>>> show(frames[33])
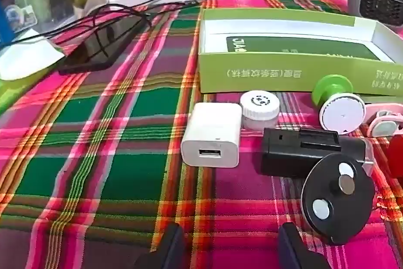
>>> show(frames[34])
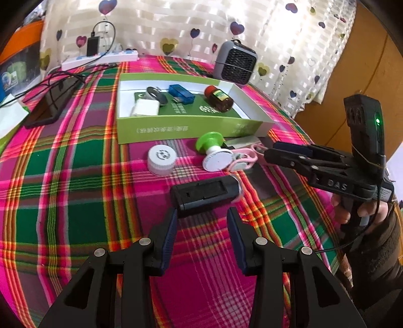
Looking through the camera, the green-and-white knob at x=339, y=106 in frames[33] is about 163 mm away.
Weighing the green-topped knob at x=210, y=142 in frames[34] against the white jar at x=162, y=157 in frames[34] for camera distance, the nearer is the white jar.
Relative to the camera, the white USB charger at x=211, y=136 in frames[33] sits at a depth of 148 mm.
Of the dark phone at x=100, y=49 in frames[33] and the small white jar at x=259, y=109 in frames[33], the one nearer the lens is the small white jar.
